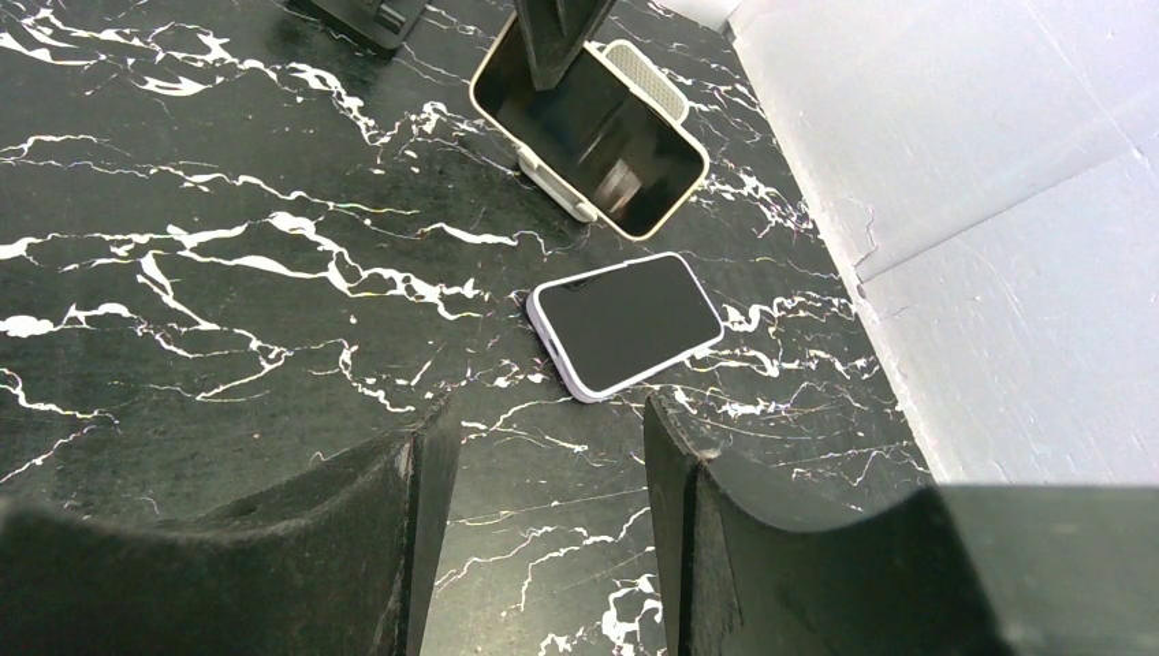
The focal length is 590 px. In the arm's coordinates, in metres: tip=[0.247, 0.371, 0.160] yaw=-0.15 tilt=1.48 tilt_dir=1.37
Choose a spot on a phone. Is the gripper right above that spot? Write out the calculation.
Phone: at (625, 317)
Going straight down, the gripper lands at: (376, 537)
Gap right in the picture ~ 0.126 m
Gap up in the picture ~ 0.151 m
Picture right, in the arm's axes = (cos(yaw), sin(yaw)) = (cos(-0.15), sin(-0.15)) = (0.989, -0.149)
Picture up, in the arm's axes = (-sin(yaw), cos(yaw)) = (0.149, 0.989)
Move = gap right * picture right + gap up * picture up = 0.126 * (0.989, -0.149) + 0.151 * (0.149, 0.989) = (0.147, 0.131) m
New position = tip + move = (0.247, 0.371) + (0.147, 0.131) = (0.394, 0.502) m
Distance to move = sqrt(0.147**2 + 0.131**2) = 0.197 m
Lined up (within 0.02 m)? 0.197 >= 0.02, so no
